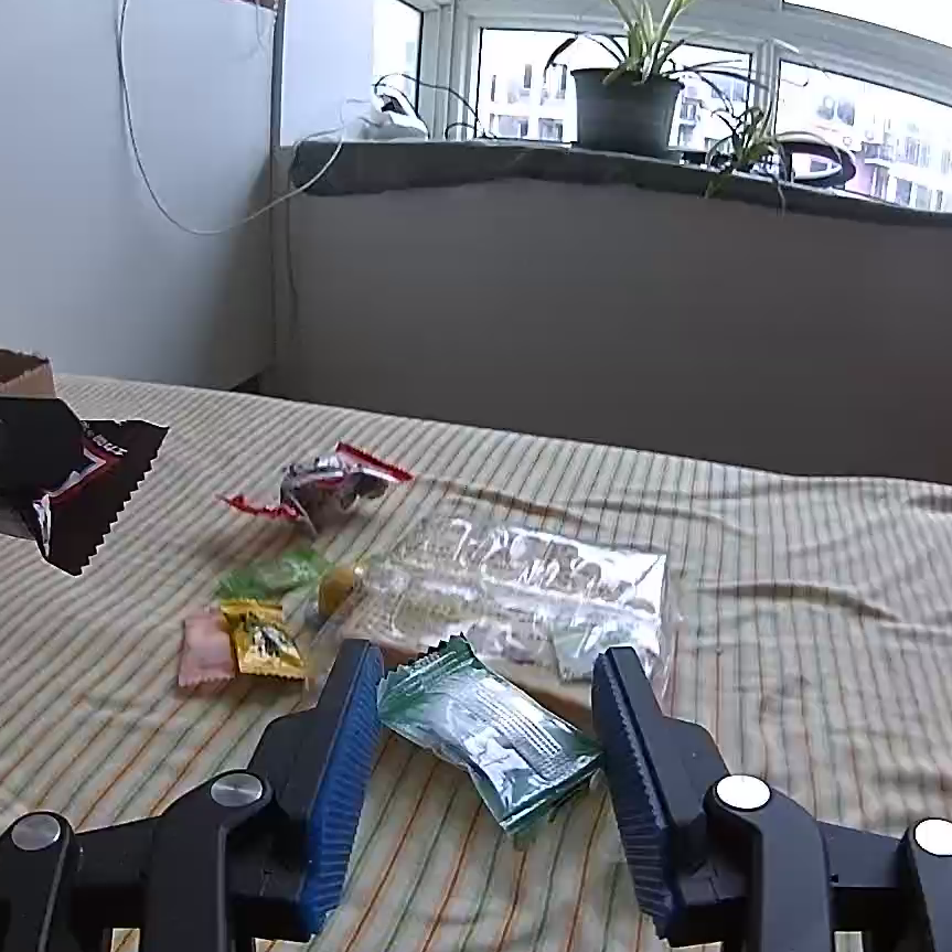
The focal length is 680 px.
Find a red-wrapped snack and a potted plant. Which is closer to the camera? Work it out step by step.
Red-wrapped snack: pixel (325, 487), depth ~ 31.1 cm
Potted plant: pixel (627, 104), depth ~ 72.1 cm
Compare the depths: 31.1 < 72.1
Closer to the camera: red-wrapped snack
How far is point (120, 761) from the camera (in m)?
0.186
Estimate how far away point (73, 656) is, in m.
0.225
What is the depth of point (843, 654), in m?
0.255
